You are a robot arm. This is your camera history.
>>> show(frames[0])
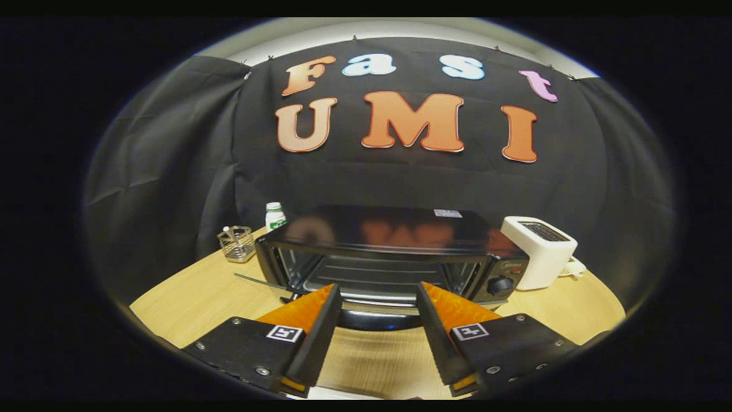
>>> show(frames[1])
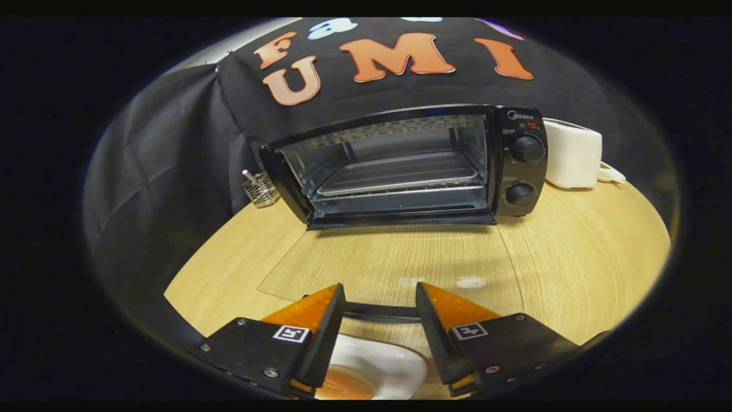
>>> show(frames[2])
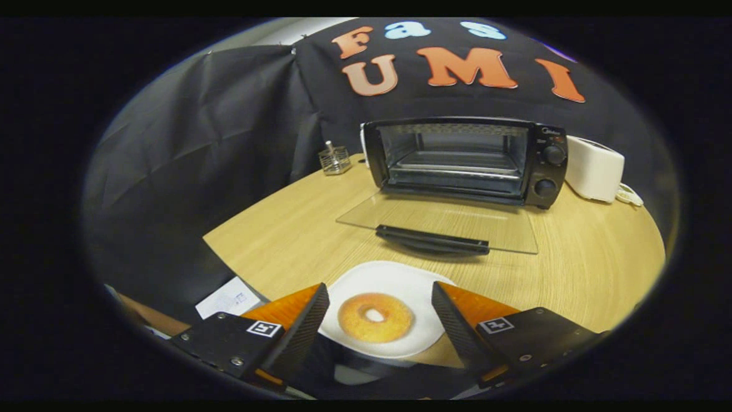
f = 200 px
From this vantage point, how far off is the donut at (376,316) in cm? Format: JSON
{"result_cm": 17.8}
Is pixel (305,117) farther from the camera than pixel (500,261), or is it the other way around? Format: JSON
{"result": "pixel (305,117)"}
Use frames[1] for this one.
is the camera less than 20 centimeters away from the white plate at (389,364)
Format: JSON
{"result": true}
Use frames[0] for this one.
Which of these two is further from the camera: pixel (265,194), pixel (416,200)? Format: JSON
{"result": "pixel (265,194)"}
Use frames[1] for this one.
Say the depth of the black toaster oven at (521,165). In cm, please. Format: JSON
{"result_cm": 17.0}
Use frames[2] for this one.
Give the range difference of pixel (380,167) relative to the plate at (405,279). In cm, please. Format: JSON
{"result_cm": 18.1}
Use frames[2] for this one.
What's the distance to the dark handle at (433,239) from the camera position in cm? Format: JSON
{"result_cm": 22.1}
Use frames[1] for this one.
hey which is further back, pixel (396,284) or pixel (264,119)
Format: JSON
{"result": "pixel (264,119)"}
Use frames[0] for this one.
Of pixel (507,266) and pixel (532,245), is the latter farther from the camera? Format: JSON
{"result": true}
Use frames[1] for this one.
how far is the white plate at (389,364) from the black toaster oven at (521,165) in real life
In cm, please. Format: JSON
{"result_cm": 25.6}
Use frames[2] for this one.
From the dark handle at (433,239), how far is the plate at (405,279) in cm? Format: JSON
{"result_cm": 6.1}
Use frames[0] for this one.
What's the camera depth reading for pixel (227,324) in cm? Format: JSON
{"result_cm": 6.3}
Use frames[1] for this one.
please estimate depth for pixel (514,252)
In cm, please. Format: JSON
{"result_cm": 18.2}
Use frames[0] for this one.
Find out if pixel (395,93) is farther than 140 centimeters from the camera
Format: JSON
{"result": false}
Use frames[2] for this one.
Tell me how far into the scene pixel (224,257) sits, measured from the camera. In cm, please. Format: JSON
{"result_cm": 37.5}
